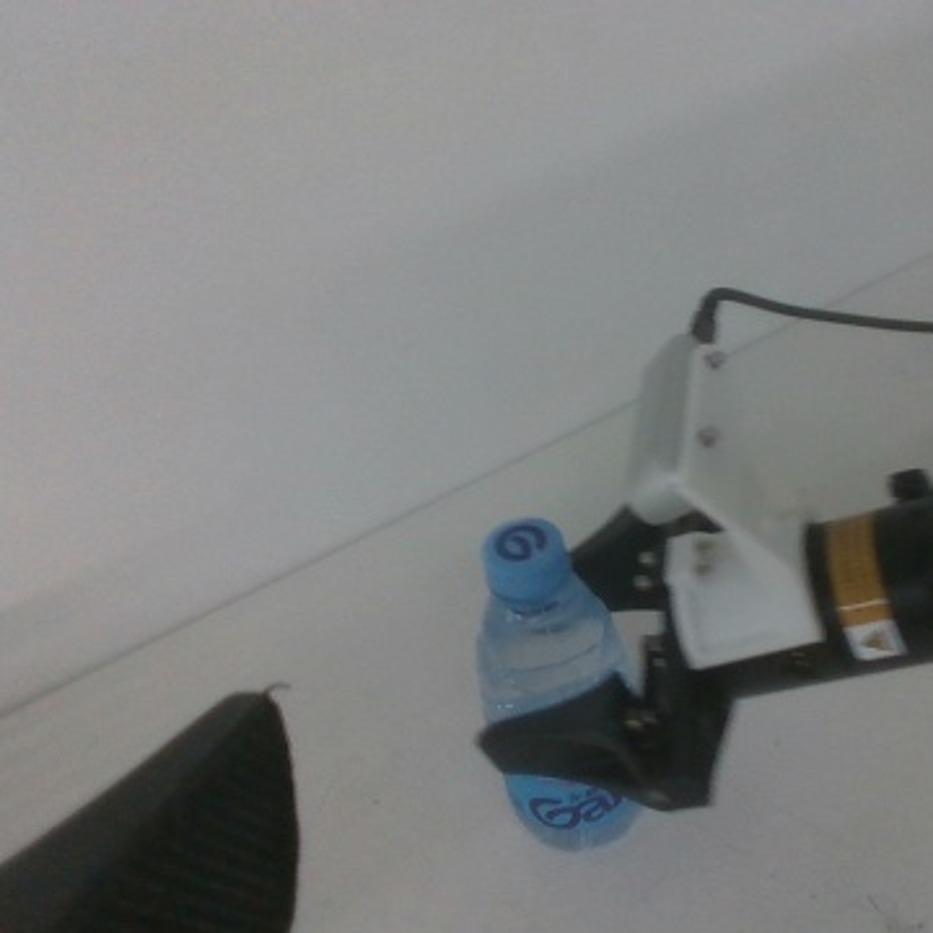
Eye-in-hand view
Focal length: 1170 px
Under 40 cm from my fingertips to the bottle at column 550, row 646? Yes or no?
yes
